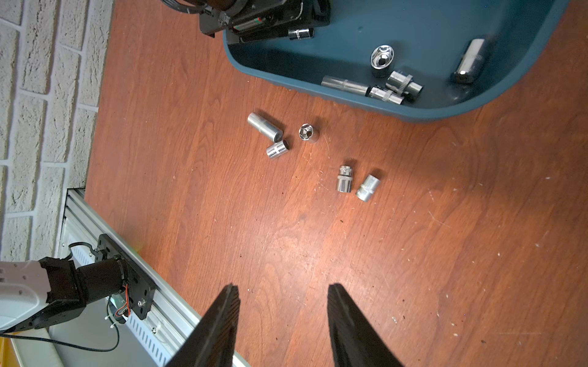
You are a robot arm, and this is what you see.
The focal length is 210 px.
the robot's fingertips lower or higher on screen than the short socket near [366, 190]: lower
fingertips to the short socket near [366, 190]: 13.6 centimeters
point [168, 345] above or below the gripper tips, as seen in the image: below
